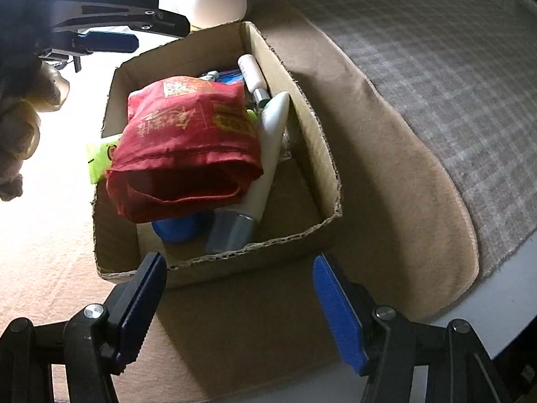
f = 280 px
For a person standing opposite the camera and facing it, which side of the grey cap @ (233, 229) is the green packet @ (99, 152) on from their point of view, left or right?
Right.
Suppose the picture is mirrored top-to-bottom. Is the red pouch then to the right or left of the green packet @ (99, 152)?
Right.
Would cropping away the left half of the photo leave the red pouch in it?
No.
